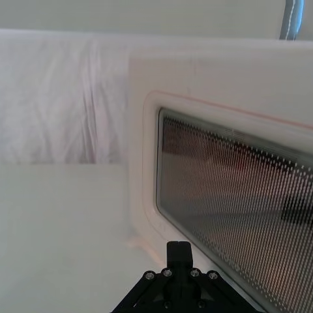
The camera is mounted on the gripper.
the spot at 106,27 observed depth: 32.5 inches.
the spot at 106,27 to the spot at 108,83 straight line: 11.4 inches.
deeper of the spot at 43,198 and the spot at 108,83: The spot at 108,83.
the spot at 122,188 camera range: 20.9 inches.
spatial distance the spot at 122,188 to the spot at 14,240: 8.4 inches.
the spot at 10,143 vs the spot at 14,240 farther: The spot at 10,143.
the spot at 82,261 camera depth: 13.4 inches.
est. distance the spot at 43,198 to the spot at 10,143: 11.2 inches.
